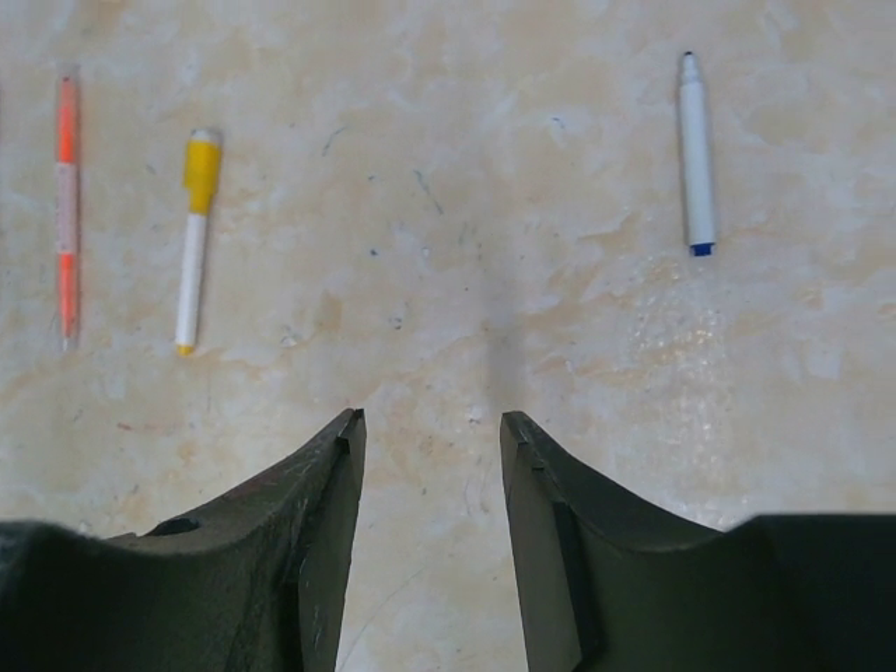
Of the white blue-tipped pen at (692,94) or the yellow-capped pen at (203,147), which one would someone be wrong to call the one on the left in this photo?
The white blue-tipped pen.
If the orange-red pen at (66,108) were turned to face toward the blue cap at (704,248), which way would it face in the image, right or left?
Right.
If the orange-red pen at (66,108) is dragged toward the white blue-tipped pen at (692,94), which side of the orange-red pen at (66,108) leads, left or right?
Right.
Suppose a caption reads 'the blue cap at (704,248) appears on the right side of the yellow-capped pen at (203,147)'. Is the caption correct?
Yes.
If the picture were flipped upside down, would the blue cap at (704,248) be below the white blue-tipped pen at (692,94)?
No.
